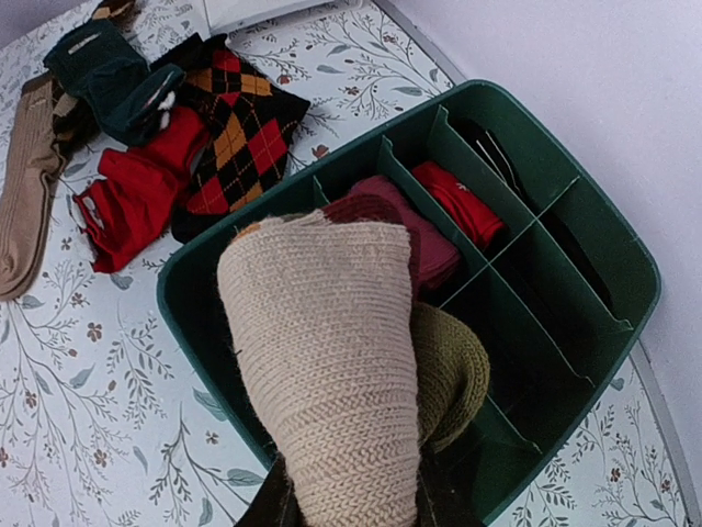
(1) How far does the spot at (x=51, y=413) sit from the spot at (x=618, y=133) in centimetres? Just the number.
Solution: 54.8
(2) How far is the spot at (x=167, y=501) from me, looking through this camera in centimetres? Just the number.
Solution: 22.1
(3) Q: distance between the spot at (x=167, y=501) and the spot at (x=348, y=461) in centimetres? Just the number.
Solution: 25.7
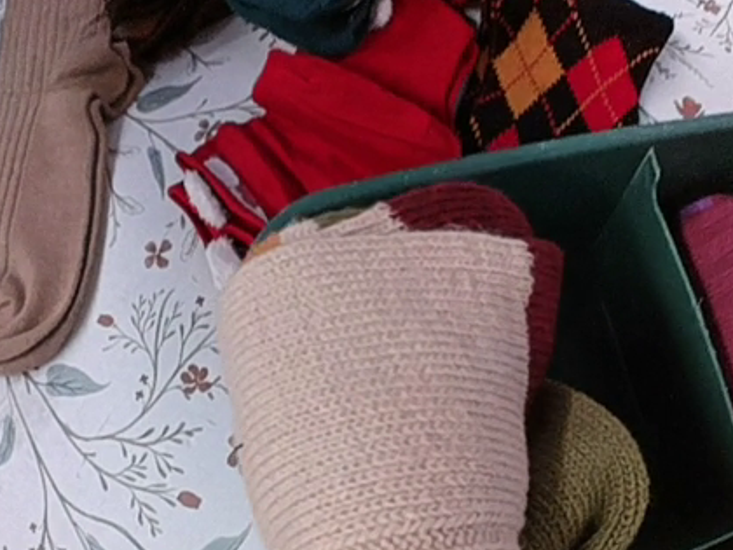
(4) How far does the spot at (x=213, y=423) sit from the spot at (x=416, y=460) in centimetres? Just the number.
Solution: 16.1
(5) How far is the spot at (x=51, y=147) from me, looking through this camera in centimetres? Just the number.
Solution: 26.1
(6) Q: distance between the spot at (x=719, y=28) and the spot at (x=2, y=515) in centimetres? Just the number.
Solution: 43.5
